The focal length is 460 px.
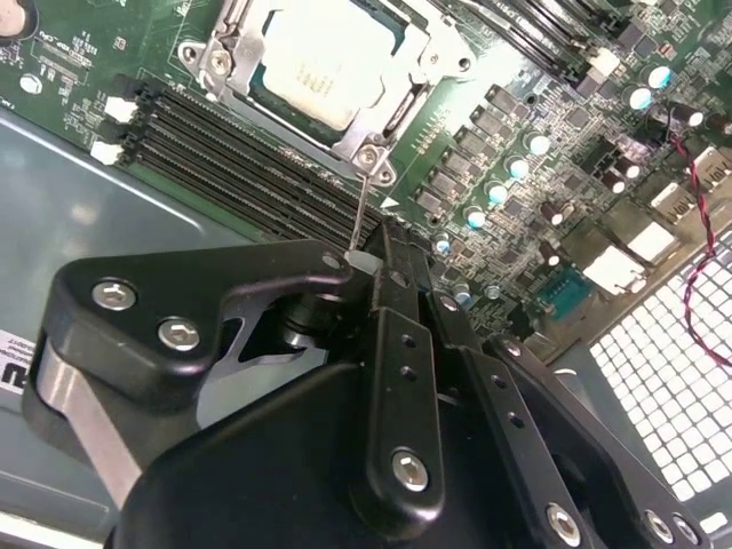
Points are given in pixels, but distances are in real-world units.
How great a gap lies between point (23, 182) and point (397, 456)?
182 mm

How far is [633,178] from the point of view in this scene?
0.624 feet

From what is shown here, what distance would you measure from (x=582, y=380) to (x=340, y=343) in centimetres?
14.1

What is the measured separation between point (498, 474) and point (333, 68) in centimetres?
15.4

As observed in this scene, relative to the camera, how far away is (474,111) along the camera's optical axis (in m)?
0.189

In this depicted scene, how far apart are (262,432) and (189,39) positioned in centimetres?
16.8

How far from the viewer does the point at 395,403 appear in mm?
73

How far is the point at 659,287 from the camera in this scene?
19.1 cm

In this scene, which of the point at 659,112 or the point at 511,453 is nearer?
the point at 511,453

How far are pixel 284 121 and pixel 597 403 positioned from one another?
17.7cm

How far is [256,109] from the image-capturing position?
7.37 inches

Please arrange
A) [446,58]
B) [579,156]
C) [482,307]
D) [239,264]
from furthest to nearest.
[482,307], [579,156], [446,58], [239,264]

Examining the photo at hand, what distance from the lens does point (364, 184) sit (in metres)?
0.204

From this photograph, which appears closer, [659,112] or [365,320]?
[365,320]

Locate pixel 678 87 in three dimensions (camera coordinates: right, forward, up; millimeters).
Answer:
(128, 182, 75)

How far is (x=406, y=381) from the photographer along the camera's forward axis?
0.080 meters

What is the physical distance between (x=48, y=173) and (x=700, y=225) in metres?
0.267

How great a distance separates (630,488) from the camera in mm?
83

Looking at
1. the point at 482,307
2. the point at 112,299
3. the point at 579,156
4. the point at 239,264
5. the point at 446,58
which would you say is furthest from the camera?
the point at 482,307

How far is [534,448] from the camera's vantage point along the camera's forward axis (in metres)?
0.078

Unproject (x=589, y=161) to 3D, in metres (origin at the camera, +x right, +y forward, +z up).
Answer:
(0.099, 0.198, 0.049)

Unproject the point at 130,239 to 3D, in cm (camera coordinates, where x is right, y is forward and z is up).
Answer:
(-9.3, 18.0, 1.3)

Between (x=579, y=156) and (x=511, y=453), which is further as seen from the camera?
(x=579, y=156)
